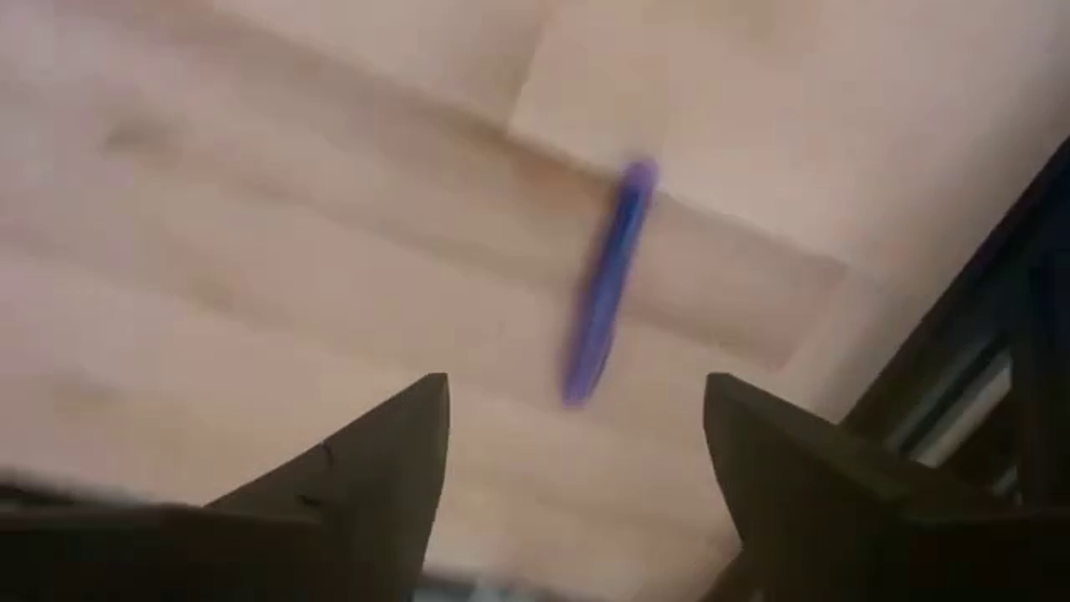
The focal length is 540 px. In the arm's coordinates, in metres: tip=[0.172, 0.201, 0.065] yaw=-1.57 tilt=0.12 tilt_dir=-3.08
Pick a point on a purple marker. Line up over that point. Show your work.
Purple marker: at (606, 285)
Spot straight below the gripper: (560, 241)
Error right in the image ≈ 0.017 m
Error up in the image ≈ -0.015 m
Image right, in the arm's axes = (cos(yaw), sin(yaw)) = (cos(-1.57), sin(-1.57)) = (0.001, -1.000)
Image up, in the arm's axes = (-sin(yaw), cos(yaw)) = (1.000, 0.001)
Move = error right × image right + error up × image up = 0.017 × (0.001, -1.000) + (-0.015) × (1.000, 0.001) = (-0.015, -0.017) m
Target = tip + move = (0.172, 0.201) + (-0.015, -0.017) = (0.157, 0.184) m
Length of the move = √((-0.015)² + (-0.017)²) = 0.023 m
Lined up already (within 0.02 m)? 0.023 ≥ 0.02, so no
